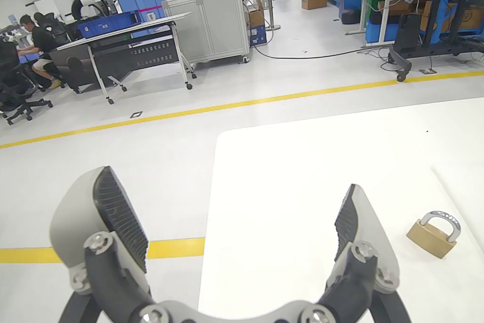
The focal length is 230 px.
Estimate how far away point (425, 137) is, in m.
0.406
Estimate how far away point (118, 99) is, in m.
2.877
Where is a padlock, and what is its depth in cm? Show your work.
Pixel: (434, 234)
Opposite edges: (420, 219), (454, 245)
Size in the image = sqrt((454 - 420)^2 + (245 - 219)^2) = 43 px
Actual size ≈ 4.5 cm
Distance from the camera = focal length * actual size / size in the image = 230 * 4.5 / 43 = 24.1 cm
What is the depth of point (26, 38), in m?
3.980
